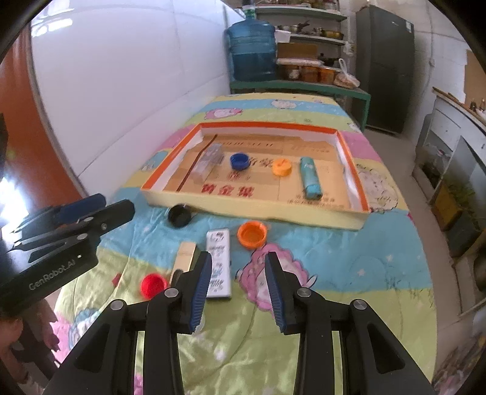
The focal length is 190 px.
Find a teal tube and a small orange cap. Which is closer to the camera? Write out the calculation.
Teal tube: at (313, 192), depth ≈ 23.0 cm
Small orange cap: at (252, 233), depth ≈ 20.8 cm
Comparison: 20.8 < 23.0
Closer to the camera: small orange cap
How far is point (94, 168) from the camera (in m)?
0.248
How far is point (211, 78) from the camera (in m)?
0.648
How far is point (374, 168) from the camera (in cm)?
27.7
